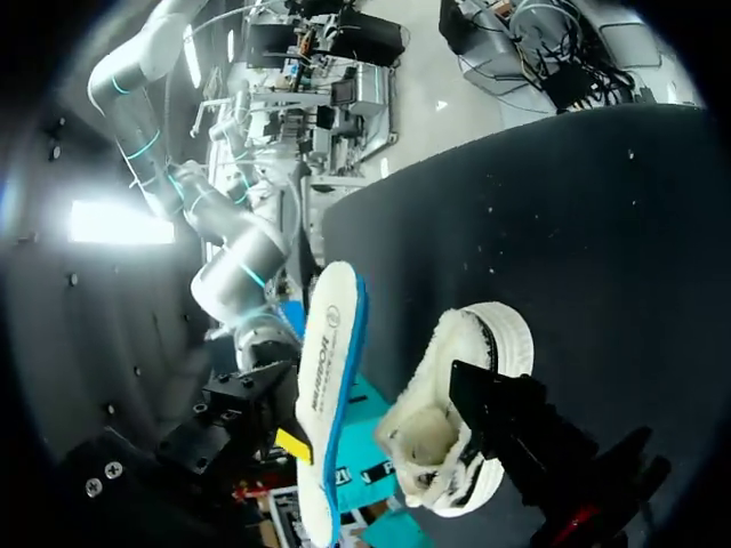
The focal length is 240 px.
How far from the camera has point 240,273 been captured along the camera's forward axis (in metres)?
0.315

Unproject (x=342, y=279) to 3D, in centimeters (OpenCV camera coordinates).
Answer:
(-1.5, -0.1, 12.3)

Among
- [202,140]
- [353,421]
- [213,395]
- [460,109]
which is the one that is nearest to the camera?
[213,395]

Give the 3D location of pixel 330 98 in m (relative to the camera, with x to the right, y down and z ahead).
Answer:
(-0.312, -1.362, 1.412)

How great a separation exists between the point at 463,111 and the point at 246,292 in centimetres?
127.0

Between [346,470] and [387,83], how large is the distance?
2.205 m

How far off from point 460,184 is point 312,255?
3.757 feet

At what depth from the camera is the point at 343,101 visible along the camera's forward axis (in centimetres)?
141.2

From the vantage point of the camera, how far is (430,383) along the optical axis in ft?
0.687

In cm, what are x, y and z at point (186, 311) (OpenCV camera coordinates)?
(-370.9, 60.8, 375.9)

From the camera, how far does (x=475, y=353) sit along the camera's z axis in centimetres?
14.5

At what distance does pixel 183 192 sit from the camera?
38.5 centimetres

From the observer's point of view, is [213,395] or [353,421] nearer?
[213,395]

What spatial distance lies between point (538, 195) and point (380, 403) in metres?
0.390

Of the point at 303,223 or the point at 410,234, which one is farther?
the point at 303,223

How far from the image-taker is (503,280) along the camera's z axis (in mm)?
175

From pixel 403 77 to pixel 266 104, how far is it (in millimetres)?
1107

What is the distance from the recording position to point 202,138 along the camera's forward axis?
127.42 inches

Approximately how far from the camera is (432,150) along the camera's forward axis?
1237 millimetres

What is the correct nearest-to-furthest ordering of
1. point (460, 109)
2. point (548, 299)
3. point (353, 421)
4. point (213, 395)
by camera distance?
point (213, 395) → point (548, 299) → point (353, 421) → point (460, 109)

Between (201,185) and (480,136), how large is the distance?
1114mm

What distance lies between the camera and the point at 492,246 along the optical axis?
180 millimetres

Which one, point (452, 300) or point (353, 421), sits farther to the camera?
point (353, 421)
